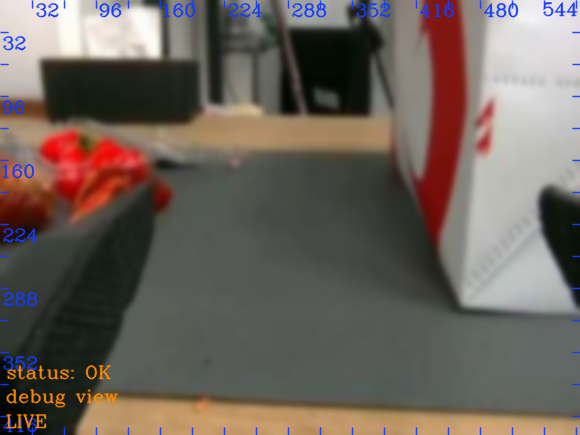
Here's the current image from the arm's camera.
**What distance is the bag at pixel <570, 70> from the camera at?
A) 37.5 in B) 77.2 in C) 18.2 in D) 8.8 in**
D

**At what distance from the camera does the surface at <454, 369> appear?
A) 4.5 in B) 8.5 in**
B

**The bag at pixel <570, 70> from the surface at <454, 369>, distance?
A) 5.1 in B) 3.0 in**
A

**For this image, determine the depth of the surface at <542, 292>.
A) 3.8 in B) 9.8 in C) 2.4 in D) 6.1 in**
B

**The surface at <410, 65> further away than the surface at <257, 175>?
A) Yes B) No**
B

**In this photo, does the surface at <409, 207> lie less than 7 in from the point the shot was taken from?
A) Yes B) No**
B

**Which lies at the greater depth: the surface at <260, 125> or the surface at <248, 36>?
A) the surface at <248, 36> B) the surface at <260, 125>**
A

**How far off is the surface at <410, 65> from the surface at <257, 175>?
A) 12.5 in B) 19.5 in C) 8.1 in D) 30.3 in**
C

